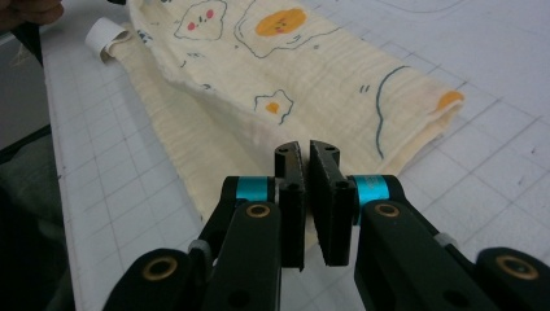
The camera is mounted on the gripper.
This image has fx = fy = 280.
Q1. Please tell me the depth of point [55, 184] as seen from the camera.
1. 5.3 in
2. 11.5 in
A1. 2

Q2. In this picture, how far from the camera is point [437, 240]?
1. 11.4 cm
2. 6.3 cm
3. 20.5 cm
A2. 2

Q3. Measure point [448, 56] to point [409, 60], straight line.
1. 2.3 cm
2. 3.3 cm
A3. 1

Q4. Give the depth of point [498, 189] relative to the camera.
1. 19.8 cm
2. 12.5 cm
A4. 2

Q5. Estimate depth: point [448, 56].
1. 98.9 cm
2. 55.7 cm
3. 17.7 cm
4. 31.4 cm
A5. 3

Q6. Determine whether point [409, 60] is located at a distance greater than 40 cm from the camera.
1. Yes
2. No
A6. 2

